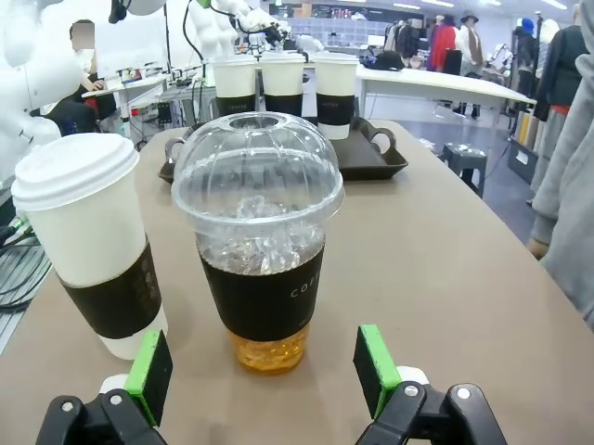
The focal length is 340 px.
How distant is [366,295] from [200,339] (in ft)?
0.500

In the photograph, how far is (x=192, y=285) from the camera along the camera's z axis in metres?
0.316

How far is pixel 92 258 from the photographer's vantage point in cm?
17.6

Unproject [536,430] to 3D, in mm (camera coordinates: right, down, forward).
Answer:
(177, 148, 170)

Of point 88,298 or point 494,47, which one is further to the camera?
point 494,47

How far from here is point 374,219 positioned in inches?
16.36

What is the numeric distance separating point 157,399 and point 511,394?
0.248 meters

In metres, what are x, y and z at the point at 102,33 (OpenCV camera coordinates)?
(-1.240, -1.256, 1.625)

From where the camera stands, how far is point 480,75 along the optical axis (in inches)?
161.30

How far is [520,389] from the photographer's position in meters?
0.203

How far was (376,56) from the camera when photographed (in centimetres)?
180.9

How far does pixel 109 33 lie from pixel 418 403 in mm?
2401

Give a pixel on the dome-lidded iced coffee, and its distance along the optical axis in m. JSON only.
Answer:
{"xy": [261, 251], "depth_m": 0.155}

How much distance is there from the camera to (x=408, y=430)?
0.237ft

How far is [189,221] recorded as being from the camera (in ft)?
0.490

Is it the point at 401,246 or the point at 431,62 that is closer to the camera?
the point at 401,246

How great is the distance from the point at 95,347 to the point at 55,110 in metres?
2.501

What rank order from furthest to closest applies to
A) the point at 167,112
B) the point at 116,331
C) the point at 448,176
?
the point at 167,112 > the point at 448,176 > the point at 116,331
